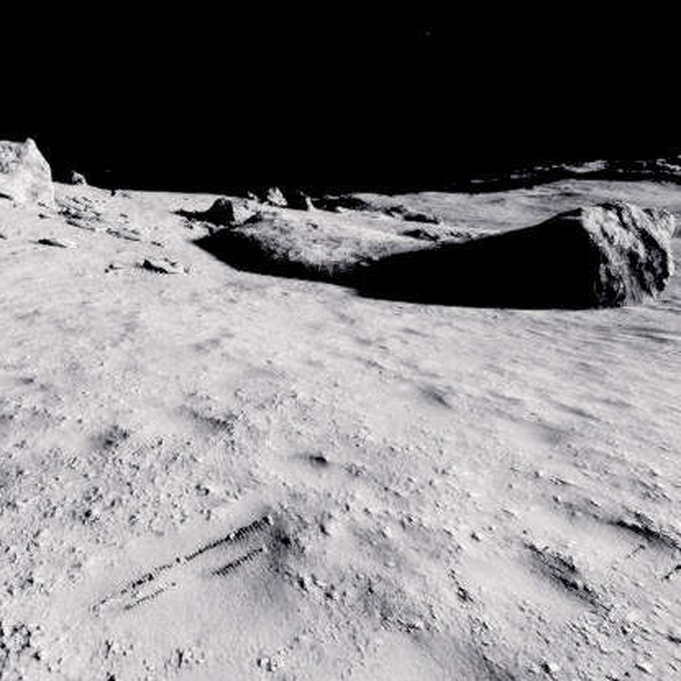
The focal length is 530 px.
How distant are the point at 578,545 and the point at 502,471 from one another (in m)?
1.21

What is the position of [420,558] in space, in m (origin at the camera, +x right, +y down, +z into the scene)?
(0.56, 1.51, 3.64)

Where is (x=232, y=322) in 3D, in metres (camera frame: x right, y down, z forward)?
(-2.45, -0.41, 11.97)

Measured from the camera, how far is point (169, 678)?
2591 mm

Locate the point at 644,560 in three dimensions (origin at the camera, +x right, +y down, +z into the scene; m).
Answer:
(2.19, 1.59, 3.77)

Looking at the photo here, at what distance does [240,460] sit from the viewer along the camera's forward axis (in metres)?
4.96

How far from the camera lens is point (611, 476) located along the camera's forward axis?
511cm

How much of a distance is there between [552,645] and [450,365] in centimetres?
694

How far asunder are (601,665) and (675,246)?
55.7m

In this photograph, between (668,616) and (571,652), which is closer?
(571,652)

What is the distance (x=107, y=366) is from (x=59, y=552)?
14.7 ft

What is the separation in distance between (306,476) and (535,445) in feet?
8.80

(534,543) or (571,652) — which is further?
(534,543)

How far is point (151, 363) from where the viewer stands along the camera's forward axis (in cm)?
793

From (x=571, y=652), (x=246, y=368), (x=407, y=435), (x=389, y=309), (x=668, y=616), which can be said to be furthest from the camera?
(x=389, y=309)

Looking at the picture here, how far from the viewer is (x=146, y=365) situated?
7.82 metres

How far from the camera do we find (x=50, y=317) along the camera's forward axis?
10.6m

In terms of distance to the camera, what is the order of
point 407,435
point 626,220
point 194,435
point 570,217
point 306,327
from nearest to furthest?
point 194,435
point 407,435
point 306,327
point 570,217
point 626,220

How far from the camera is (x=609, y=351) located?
1308 centimetres

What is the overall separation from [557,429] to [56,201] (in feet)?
94.1

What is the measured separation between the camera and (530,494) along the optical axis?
4.65m

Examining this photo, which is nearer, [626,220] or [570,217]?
[570,217]

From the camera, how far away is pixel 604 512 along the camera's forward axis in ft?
14.5
